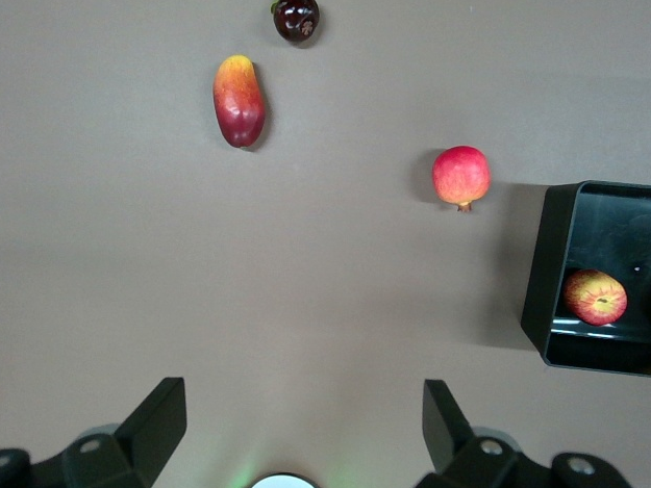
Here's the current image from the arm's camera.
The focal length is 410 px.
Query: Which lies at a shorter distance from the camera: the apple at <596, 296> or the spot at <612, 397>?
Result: The apple at <596, 296>
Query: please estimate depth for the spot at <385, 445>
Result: 670 mm
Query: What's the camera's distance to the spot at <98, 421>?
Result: 703 mm
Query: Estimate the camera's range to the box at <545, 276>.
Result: 547 mm
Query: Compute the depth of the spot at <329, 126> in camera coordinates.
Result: 586 mm
